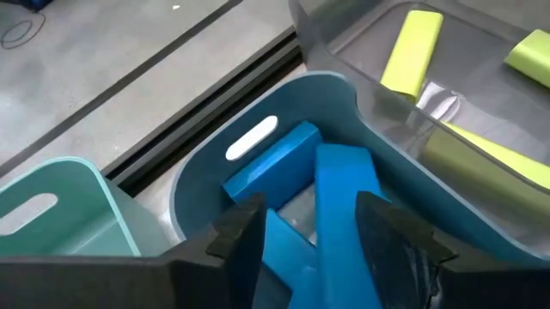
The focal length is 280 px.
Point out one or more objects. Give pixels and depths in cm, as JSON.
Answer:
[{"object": "blue block", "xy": [344, 193], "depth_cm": 12.5}, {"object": "blue bin", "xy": [344, 86], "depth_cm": 13.7}]

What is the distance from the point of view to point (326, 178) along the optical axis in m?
0.132

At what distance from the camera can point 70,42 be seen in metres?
1.729

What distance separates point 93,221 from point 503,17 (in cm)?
30.3

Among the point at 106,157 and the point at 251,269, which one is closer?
the point at 251,269

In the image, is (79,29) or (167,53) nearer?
(167,53)

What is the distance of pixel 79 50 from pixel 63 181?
198.8 cm

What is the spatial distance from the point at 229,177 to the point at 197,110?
7.2 cm

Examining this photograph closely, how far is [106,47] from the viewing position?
64.62 inches

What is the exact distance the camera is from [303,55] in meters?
0.211

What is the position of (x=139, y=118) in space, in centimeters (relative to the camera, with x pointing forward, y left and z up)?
(135.1, 67.3, 18.9)

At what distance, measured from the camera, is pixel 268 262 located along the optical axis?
13.8 cm

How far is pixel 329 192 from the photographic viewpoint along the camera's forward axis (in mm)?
126

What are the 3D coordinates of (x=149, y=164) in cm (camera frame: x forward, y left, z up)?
(19.3, 8.9, -0.5)

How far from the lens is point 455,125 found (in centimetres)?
17.8

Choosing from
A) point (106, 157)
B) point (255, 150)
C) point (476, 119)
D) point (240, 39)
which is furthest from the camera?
point (240, 39)

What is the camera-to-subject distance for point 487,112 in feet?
0.584
